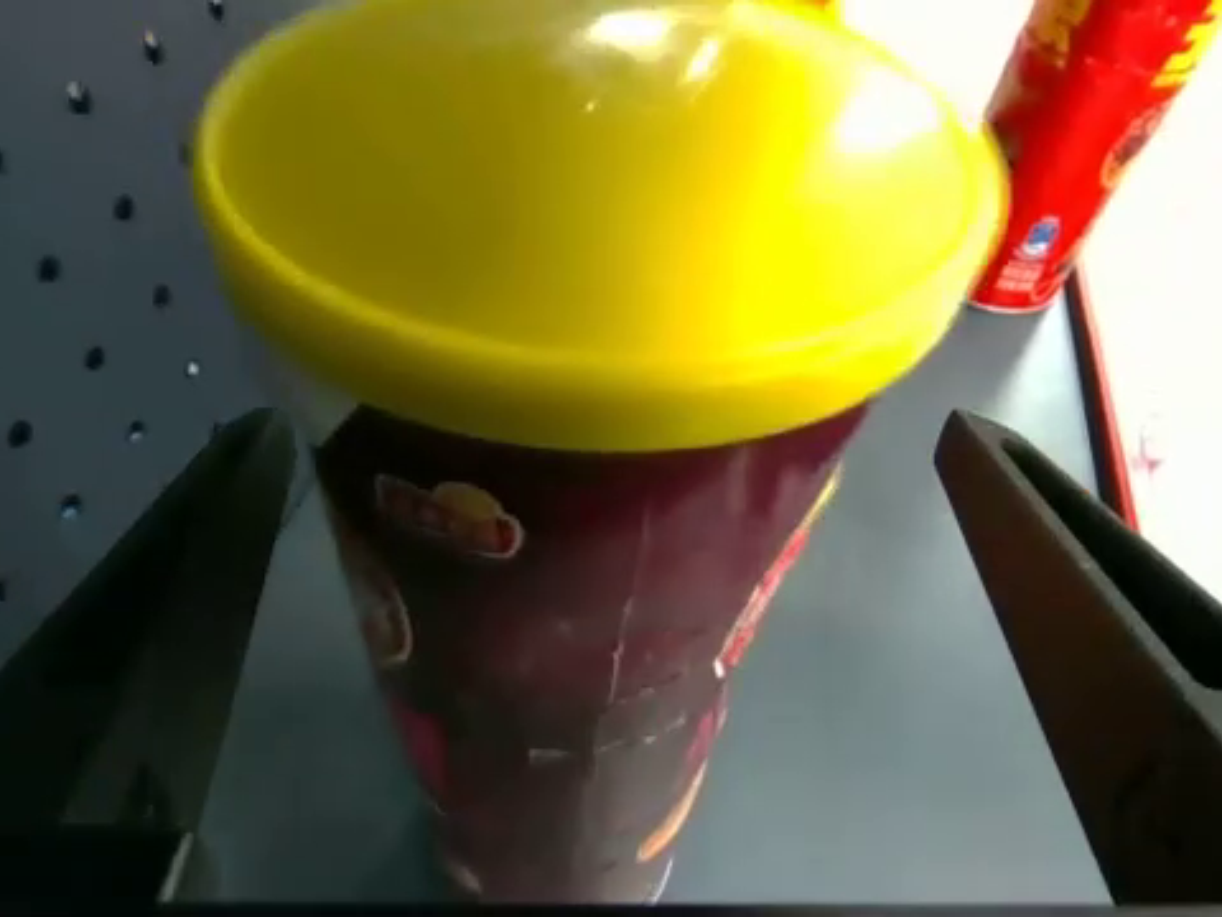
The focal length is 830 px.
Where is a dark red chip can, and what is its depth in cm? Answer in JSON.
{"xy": [1106, 52], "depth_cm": 29.6}
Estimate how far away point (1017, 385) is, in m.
0.341
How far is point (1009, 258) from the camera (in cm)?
35.8
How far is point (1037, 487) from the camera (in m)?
0.106
